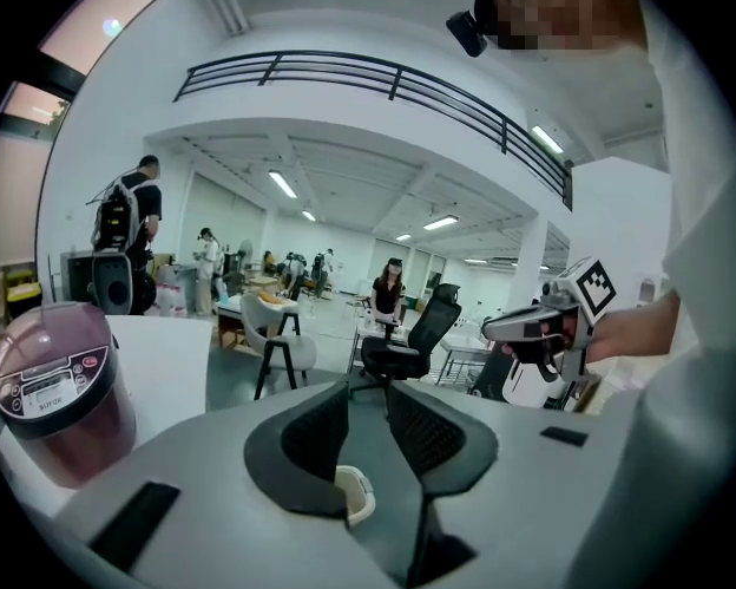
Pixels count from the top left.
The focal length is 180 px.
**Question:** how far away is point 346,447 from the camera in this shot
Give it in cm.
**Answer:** 94.0 centimetres

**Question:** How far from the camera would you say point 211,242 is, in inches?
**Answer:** 92.2 inches

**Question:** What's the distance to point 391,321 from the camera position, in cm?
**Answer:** 177.1 centimetres

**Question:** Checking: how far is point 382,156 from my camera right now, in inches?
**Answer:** 78.8 inches

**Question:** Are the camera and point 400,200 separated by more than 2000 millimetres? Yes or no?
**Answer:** yes

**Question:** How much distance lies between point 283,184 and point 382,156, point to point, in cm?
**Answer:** 189.8 centimetres

